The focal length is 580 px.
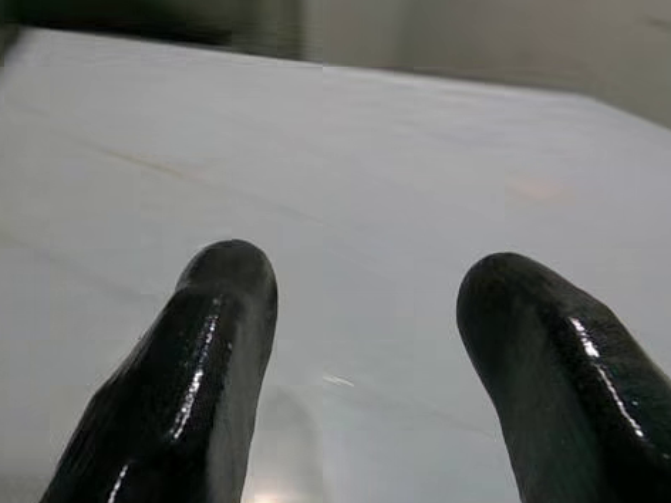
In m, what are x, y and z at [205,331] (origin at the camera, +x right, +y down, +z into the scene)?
(-0.015, 0.010, 0.070)

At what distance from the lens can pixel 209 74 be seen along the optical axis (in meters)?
0.625

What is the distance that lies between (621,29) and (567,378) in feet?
3.338

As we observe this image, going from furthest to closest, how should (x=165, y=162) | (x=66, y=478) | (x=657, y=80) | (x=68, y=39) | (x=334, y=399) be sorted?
(x=657, y=80)
(x=68, y=39)
(x=165, y=162)
(x=334, y=399)
(x=66, y=478)

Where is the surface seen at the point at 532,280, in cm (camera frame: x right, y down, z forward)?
(2.9, 0.4, 8.7)

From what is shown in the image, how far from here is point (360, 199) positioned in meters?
0.357

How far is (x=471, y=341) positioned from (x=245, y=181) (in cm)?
26.8

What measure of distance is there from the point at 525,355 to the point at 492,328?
12mm

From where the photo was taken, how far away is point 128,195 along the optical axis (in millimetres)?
309

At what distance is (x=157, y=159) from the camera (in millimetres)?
356

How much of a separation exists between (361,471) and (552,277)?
0.109m

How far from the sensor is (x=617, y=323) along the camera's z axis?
7.5 centimetres

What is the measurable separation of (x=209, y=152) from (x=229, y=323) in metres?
0.326

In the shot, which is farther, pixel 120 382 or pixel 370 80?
pixel 370 80

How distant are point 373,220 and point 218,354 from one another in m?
0.269

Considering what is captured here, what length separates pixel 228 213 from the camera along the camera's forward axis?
1.012 feet

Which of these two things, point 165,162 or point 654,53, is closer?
point 165,162

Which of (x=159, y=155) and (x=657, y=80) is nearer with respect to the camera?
(x=159, y=155)

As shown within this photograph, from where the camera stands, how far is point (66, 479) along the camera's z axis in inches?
2.29

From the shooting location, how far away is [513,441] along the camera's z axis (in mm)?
85

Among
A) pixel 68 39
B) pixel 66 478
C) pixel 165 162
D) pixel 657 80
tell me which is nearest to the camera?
pixel 66 478

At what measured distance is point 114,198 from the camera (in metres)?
0.303

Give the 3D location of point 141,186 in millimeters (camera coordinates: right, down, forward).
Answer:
(-108, -36, 320)
